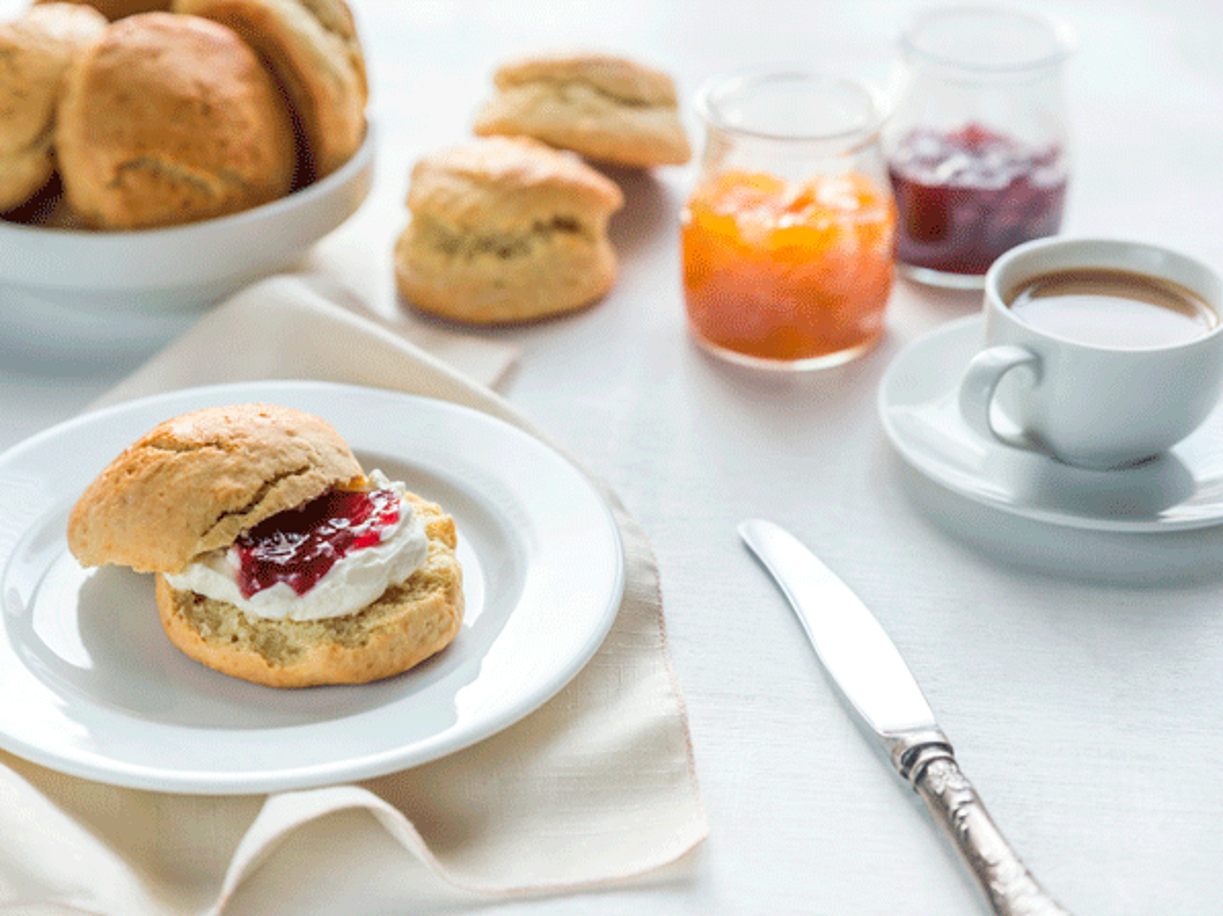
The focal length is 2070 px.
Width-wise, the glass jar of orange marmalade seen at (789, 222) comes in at 71 millimetres.
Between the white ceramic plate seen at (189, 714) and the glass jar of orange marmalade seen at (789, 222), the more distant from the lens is the glass jar of orange marmalade.
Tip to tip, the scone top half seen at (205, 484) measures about 77 millimetres.
